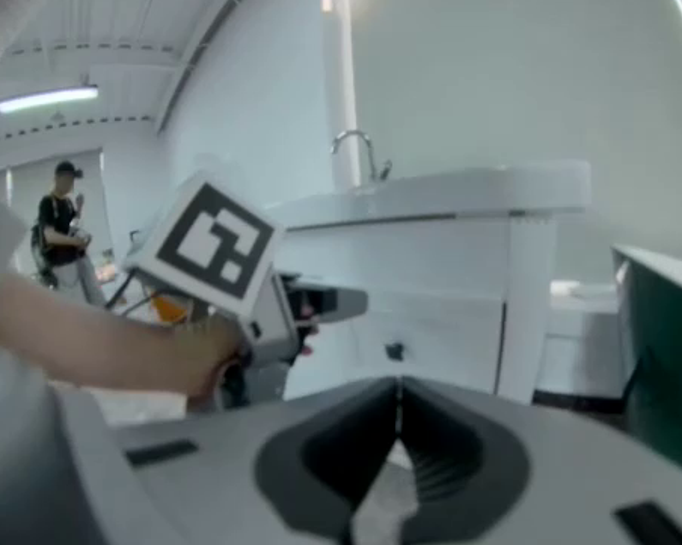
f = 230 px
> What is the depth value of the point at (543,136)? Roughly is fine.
48 centimeters.
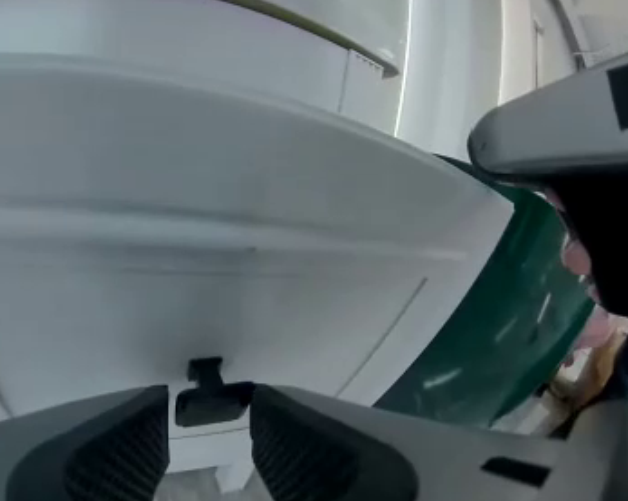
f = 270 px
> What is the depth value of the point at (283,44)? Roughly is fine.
21 centimeters.
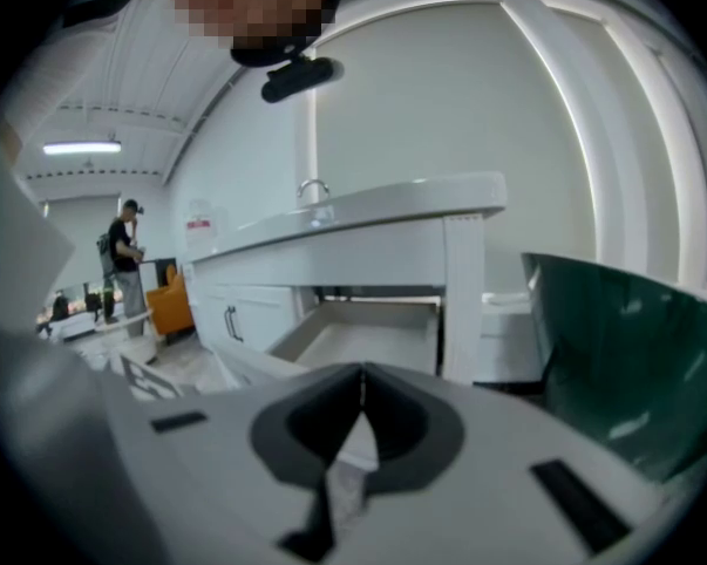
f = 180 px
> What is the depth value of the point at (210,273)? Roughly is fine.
52 centimeters.
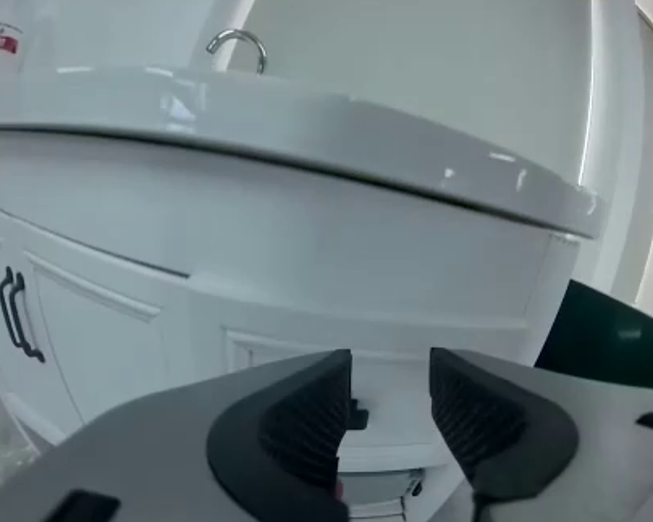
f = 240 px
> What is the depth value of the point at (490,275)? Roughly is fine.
17 centimeters.
